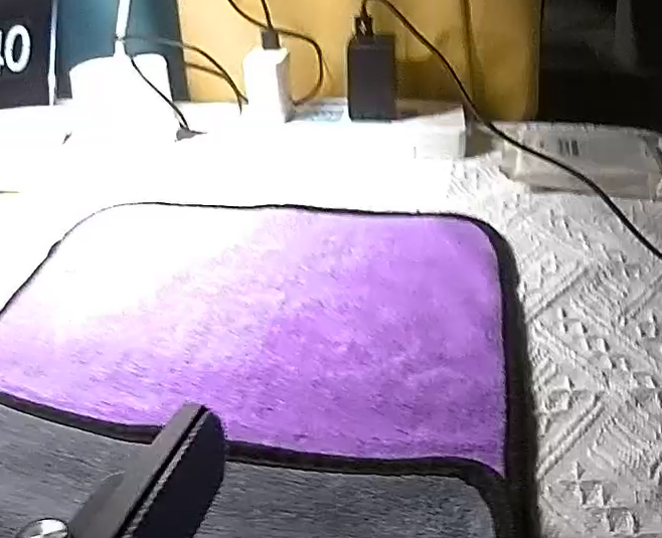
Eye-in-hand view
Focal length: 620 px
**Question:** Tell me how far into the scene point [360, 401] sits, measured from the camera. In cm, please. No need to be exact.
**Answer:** Roughly 28 cm from the viewpoint.

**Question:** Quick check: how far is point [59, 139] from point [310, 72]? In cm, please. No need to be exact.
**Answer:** Around 24 cm.

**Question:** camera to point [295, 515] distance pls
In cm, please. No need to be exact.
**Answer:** 22 cm.

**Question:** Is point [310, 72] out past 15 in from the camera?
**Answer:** yes

